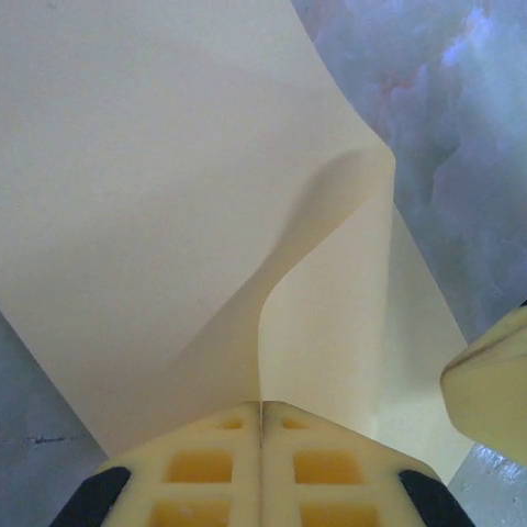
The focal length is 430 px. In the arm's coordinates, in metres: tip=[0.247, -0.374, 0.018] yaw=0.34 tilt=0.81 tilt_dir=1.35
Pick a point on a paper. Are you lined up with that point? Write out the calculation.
Paper: at (131, 165)
Where the gripper would land if it went straight down: (251, 394)
Gap right in the picture ≈ -0.031 m
Gap up in the picture ≈ 0.048 m
Picture right, in the arm's axes = (cos(yaw), sin(yaw)) = (cos(0.34), sin(0.34)) = (0.943, 0.333)
Picture up, in the arm's axes = (-sin(yaw), cos(yaw)) = (-0.333, 0.943)
Move = gap right × picture right + gap up × picture up = -0.031 × (0.943, 0.333) + 0.048 × (-0.333, 0.943) = (-0.045, 0.035) m
New position = tip + move = (0.247, -0.374) + (-0.045, 0.035) = (0.202, -0.339) m
Length of the move = √((-0.045)² + 0.035²) = 0.057 m
Lined up (within 0.02 m)? 0.057 ≥ 0.02, so no
